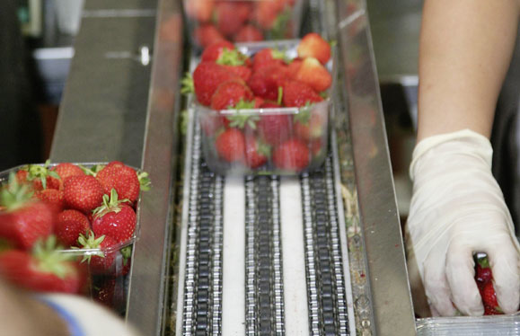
The plastic berry container @ (267,131) closer than 20 in to the lens? True or false?
False.

From where the camera sits, does the strawberry stem @ (51,257) lie nearer than the red strawberry @ (114,218)? True or false?
True.

In terms of depth, which comes first from the camera: pixel (460,3) or pixel (231,279)?
Pixel (231,279).

How much distance lies between the plastic berry container @ (267,131) and the strawberry stem @ (51,257), point to point?
12.1 in.

How far are pixel (439,256) and the red strawberry @ (114,218) from each other?
11.1 in.

How far off is pixel (439,256) from whoever took this picture?
34.2 in.

Camera-to-pixel (212,267) range?
33.7 in.

